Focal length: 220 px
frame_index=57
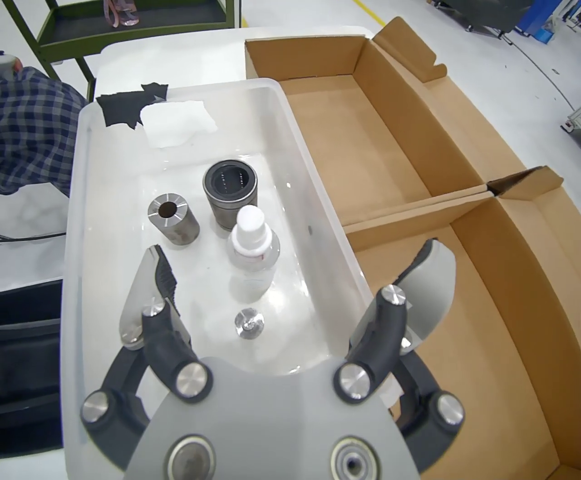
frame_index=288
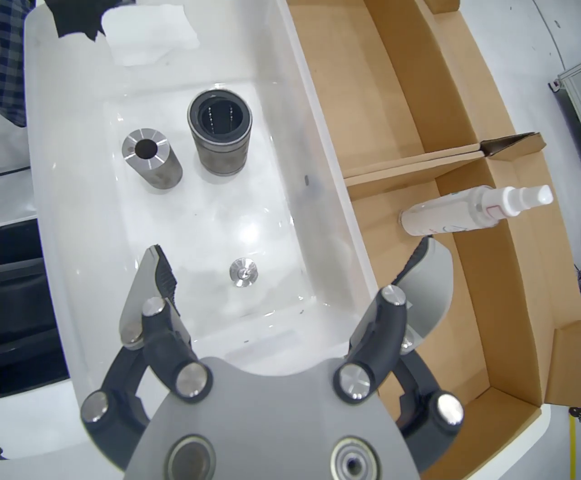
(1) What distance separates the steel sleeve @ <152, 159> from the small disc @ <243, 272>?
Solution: 136 mm.
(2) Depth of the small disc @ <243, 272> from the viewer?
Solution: 235 mm.
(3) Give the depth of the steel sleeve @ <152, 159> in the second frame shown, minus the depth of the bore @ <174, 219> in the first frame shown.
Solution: -28 mm.
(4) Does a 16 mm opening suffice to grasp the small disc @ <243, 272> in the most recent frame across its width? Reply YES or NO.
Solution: NO.
